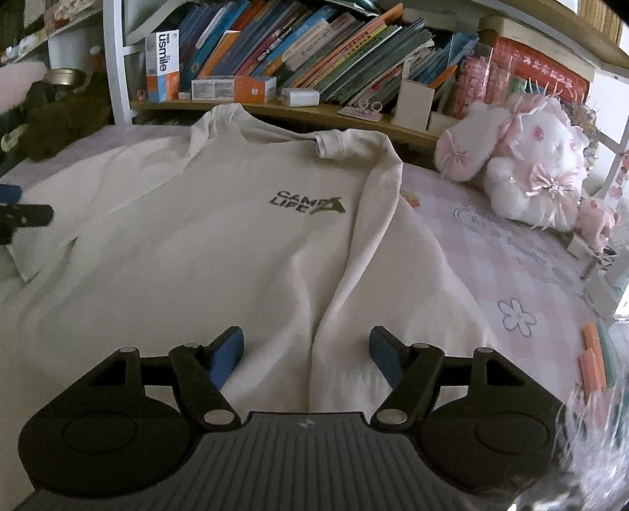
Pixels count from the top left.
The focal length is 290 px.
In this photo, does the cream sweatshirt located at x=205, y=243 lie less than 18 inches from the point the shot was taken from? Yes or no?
yes
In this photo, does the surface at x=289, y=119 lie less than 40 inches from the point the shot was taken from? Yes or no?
yes
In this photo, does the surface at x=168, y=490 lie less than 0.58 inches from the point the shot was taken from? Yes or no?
no
